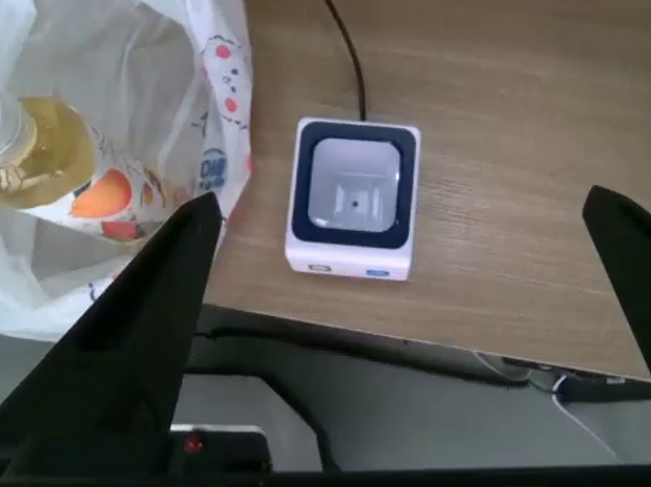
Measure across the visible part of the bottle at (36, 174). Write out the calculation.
Actual size ~ 6.6 cm
Opposite edges: (11, 207), (82, 119)
Size in the image = sqrt((82 - 11)**2 + (207 - 119)**2) = 113 px
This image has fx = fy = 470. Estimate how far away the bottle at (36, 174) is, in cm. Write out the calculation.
Distance = focal length * actual size / size in the image = 470 * 6.6 / 113 = 27.5 cm
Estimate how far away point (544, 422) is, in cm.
106.5
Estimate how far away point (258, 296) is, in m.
0.396
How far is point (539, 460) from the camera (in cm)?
104.0
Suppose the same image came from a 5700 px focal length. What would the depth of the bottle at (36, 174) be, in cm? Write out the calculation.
Distance = focal length * actual size / size in the image = 5700 * 6.6 / 113 = 332.9 cm
